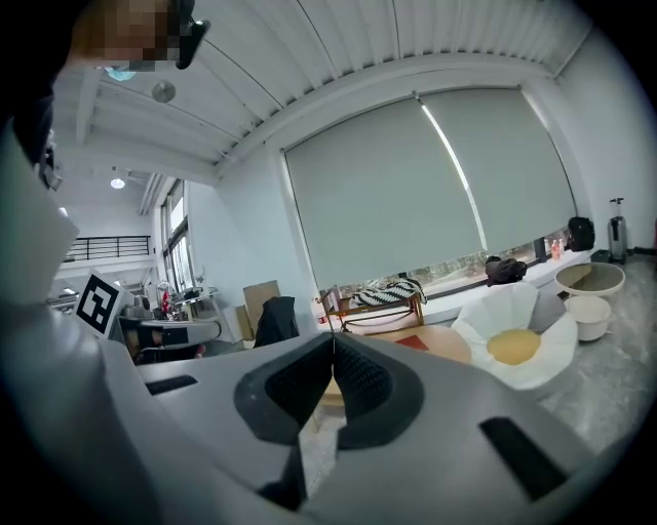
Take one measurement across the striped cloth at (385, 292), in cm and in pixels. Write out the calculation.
Physical size ≈ 47.2 cm
Opposite edges: (355, 294), (421, 290)
Size in pixels = √((421 − 355)² + (294 − 290)²) = 66 px
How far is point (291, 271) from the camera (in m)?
1.585
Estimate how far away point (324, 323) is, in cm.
156.0
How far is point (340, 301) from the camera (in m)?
1.243
